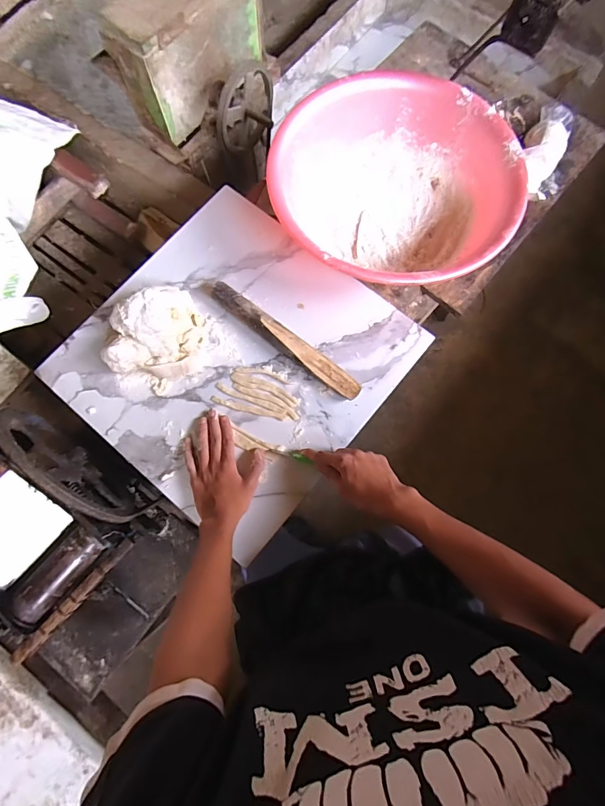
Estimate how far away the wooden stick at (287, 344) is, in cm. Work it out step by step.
Edge pixels: (210, 283), (357, 395)
Physical span: about 31.2 cm
Span in the image = sqrt((357 - 210)^2 + (395 - 283)^2) = 185 px
Focal length: about 400 px
Depth = focal length * physical span / span in the image = 400 * 31.2 / 185 = 67.5 cm
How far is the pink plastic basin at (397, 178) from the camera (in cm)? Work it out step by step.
Edge pixels: (266, 178), (528, 178)
Physical span: about 45.5 cm
Span in the image = 528 - 266 = 262 px
Depth = focal length * physical span / span in the image = 400 * 45.5 / 262 = 69.5 cm
